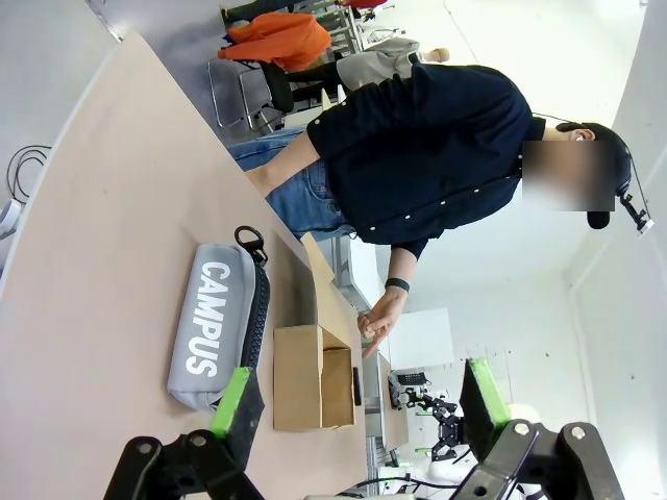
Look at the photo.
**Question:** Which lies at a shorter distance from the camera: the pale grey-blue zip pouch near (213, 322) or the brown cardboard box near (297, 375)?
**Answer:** The pale grey-blue zip pouch.

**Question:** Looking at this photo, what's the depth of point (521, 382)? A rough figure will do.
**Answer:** 3.1 meters.

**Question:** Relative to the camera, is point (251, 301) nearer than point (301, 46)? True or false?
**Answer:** True.

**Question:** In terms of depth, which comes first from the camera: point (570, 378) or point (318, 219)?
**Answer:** Point (318, 219).

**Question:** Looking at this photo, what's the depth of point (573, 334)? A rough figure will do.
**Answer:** 3.1 meters.

